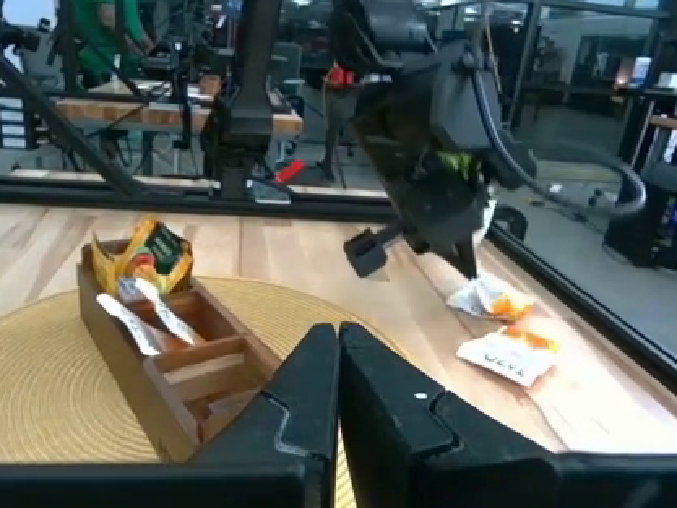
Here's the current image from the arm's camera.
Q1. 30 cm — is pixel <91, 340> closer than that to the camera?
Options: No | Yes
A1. No

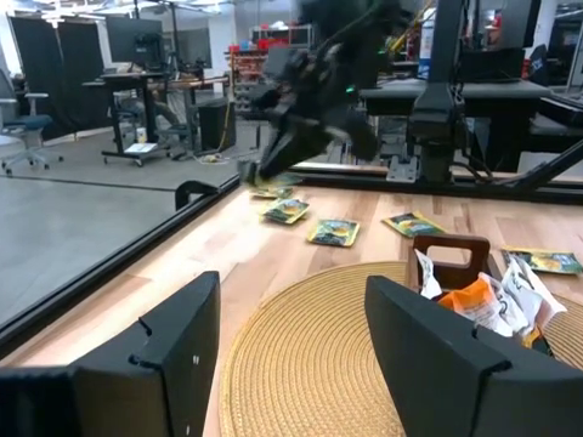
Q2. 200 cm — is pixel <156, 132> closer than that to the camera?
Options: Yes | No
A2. No

